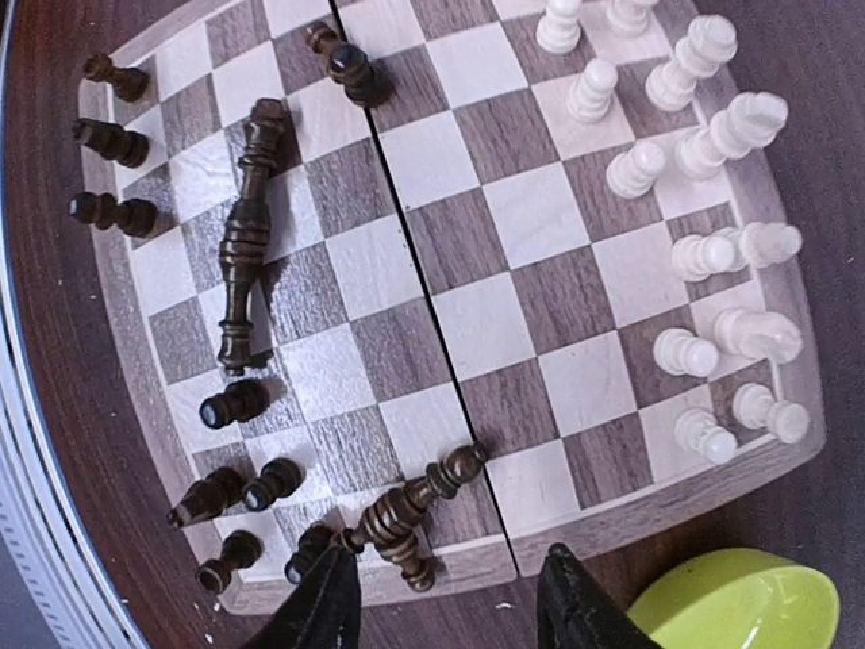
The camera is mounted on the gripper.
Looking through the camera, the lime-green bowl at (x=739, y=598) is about 16.3cm away.
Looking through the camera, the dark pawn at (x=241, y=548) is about 16.2cm away.
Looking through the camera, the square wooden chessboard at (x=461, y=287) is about 15.5cm away.
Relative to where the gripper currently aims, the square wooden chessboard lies 0.6cm right and 3.5cm up.
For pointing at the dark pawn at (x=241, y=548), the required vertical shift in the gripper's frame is down.
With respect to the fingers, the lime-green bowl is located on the right.
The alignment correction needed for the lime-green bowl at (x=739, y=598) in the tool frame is 14.6cm right and 10.3cm down.
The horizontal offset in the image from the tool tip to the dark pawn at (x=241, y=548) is 8.4cm left.
